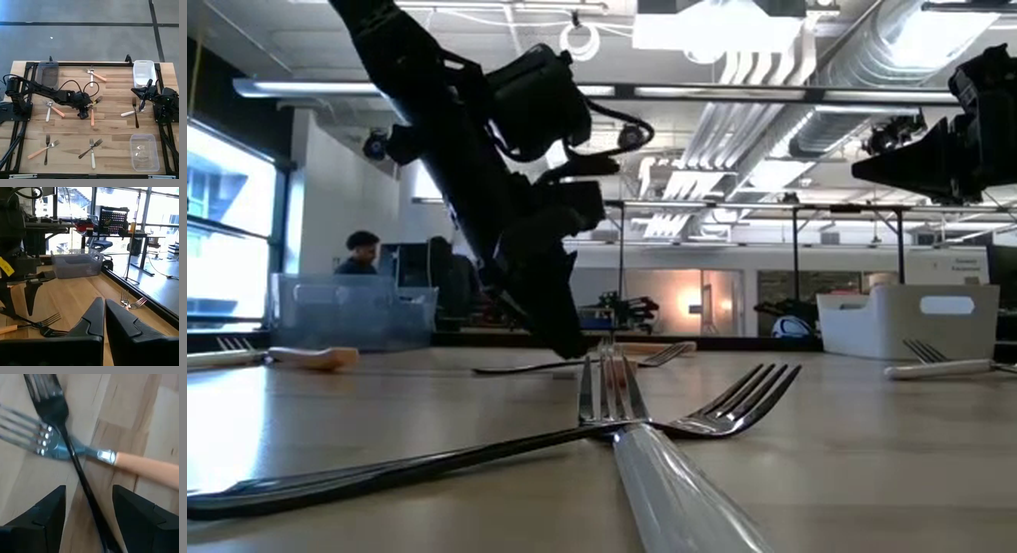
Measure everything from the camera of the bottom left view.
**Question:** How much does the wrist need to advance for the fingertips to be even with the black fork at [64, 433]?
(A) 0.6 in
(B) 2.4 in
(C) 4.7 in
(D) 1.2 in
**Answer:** (D) 1.2 in

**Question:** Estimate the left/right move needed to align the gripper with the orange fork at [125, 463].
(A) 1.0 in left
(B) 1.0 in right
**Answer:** (B) 1.0 in right

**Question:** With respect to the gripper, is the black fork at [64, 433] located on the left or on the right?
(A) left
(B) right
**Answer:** (A) left

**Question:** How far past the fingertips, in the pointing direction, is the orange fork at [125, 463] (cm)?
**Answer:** 1.7 cm.

